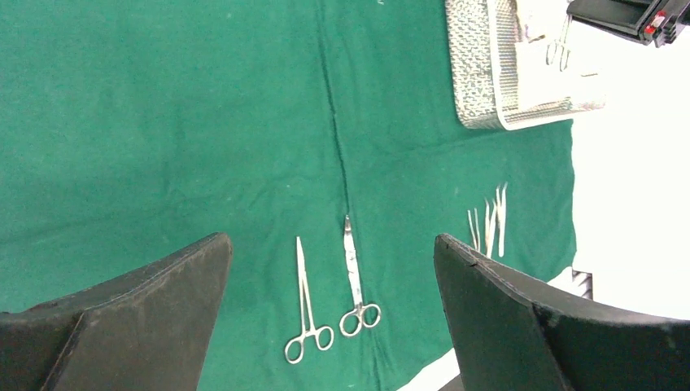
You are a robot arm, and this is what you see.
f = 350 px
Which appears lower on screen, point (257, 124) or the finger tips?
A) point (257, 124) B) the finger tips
B

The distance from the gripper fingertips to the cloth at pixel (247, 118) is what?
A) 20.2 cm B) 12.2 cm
A

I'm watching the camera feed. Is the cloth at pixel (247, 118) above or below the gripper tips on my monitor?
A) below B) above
B

